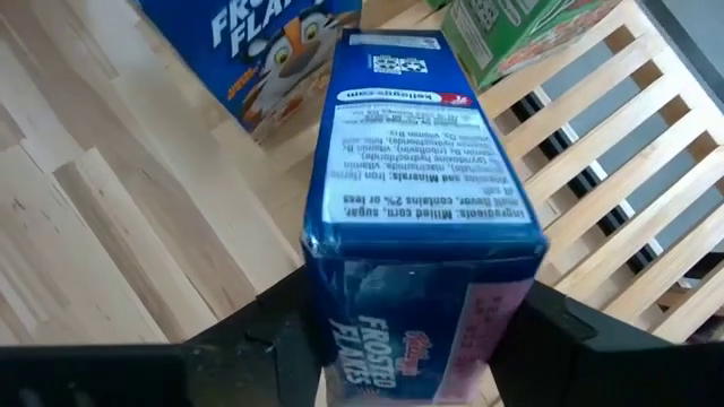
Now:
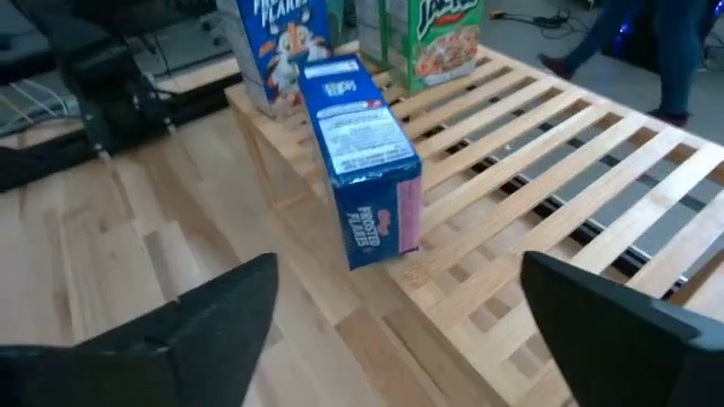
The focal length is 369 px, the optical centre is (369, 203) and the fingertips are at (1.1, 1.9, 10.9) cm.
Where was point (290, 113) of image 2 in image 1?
[279, 122]
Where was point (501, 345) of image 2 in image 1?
out of view
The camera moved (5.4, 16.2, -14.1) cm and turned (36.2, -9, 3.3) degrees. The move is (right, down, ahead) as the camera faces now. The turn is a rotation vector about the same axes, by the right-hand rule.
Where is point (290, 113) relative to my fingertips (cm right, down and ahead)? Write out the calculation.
Same point in image 1: (279, 122)
Lens distortion: small
Without the rotation = (279, 122) rotated by (-36.2, 9, -3.3) degrees = (339, 369)
Shift in y = 369 − 113 = 256 px
Pixels from centre = 369 − 203 = 166 px
Depth = (focal length × move down − pixels from centre × move ahead) / shift = (369 × 16.2 − 166 × (-14.1)) / 256 = (5977.8 − (-2340.6)) / 256 = 8318.4 / 256 = 32.5 cm
Right of the camera = (x − centre x) × depth / focal length = (290 − 369) × 32.5 / 369 = -7.0 cm
Down from the camera = (y − centre y) × depth / focal length = (113 − 203) × 32.5 / 369 = -7.9 cm
From the fingertips = (right, down, depth) − fingertips = (-7.0, -7.9, 32.5) − (1.1, 1.9, 10.9) = (-8.1, -9.8, 21.6) cm
Between the fingers? no
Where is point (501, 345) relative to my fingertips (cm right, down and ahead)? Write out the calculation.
Same point in image 1: out of view, so can't triangulate
Depth ≈ 17.7 cm
Right of the camera = (x − centre x) × depth / focal length = (501 − 369) × 17.7 / 369 = 6.3 cm
Down from the camera = (y − centre y) × depth / focal length = (345 − 203) × 17.7 / 369 = 6.8 cm
From the fingertips = (right, down, depth) − fingertips = (6.3, 6.8, 17.7) − (1.1, 1.9, 10.9) = (5.2, 4.9, 6.8) cm
Between the fingers? no
